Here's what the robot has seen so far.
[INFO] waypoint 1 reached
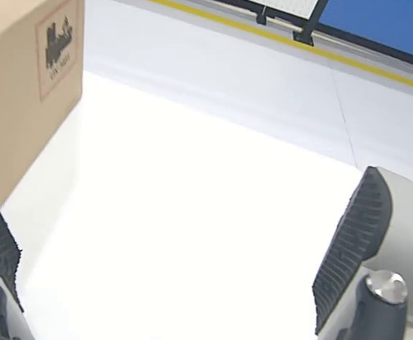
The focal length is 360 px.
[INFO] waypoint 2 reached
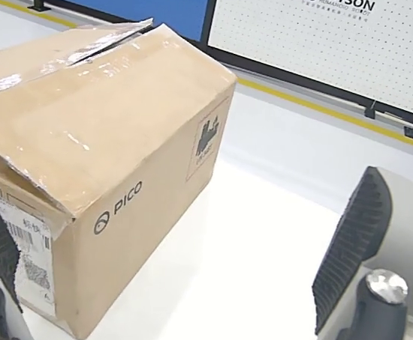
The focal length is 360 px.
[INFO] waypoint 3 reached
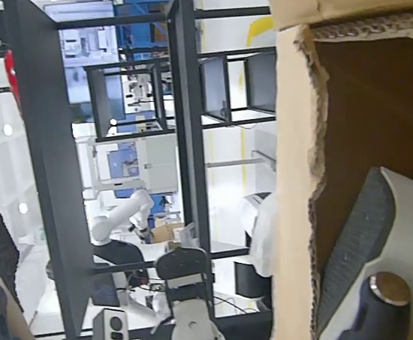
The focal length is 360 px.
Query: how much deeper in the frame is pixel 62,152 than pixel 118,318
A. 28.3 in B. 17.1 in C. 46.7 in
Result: B
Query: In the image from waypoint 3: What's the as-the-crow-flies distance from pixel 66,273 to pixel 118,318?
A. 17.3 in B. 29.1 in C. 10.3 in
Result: A
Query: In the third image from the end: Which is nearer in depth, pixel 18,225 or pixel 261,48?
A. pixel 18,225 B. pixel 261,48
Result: A
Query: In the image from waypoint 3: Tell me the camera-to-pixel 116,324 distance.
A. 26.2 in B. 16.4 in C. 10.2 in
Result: B
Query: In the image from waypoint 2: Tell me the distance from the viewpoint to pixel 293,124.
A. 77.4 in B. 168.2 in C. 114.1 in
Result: A
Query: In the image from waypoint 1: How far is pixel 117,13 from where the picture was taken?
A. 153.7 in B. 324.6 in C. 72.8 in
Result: C
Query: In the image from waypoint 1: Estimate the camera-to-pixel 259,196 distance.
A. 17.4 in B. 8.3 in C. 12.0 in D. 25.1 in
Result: A
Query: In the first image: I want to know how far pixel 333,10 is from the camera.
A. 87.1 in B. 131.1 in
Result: A
